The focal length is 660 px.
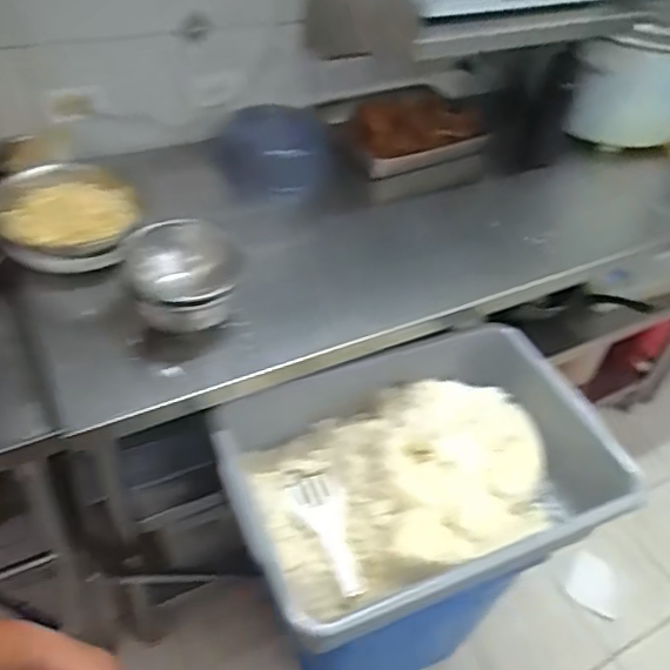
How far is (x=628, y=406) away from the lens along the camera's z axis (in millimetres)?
2174

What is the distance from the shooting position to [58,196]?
1.160m

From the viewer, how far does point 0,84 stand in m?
1.279

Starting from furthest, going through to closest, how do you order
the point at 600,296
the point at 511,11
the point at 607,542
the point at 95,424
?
the point at 607,542 → the point at 600,296 → the point at 511,11 → the point at 95,424

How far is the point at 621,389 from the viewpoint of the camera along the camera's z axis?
81.16 inches

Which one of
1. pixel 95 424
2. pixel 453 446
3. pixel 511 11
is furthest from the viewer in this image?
pixel 511 11

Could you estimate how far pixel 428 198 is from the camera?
55.23 inches

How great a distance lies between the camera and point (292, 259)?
1226 mm

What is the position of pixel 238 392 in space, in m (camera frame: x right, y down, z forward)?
(-0.148, 0.087, 1.000)

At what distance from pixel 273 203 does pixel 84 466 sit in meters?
0.606

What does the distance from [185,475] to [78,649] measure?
2.023 ft

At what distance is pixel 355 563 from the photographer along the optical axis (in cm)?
102.1

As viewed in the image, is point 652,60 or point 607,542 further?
point 607,542

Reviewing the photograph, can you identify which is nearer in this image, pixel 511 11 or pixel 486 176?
pixel 511 11

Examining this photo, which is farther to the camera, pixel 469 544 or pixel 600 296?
pixel 600 296

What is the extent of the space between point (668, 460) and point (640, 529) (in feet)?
0.983

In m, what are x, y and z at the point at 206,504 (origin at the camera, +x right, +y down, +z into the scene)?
(-0.245, 0.323, 1.242)

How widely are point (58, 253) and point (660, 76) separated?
1325 millimetres

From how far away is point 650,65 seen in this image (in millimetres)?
1463

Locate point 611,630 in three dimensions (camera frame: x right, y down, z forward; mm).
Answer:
(695, 743, 1651)

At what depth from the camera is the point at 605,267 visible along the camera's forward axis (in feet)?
4.180

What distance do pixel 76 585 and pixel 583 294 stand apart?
53.85 inches

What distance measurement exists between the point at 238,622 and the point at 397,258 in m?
0.893
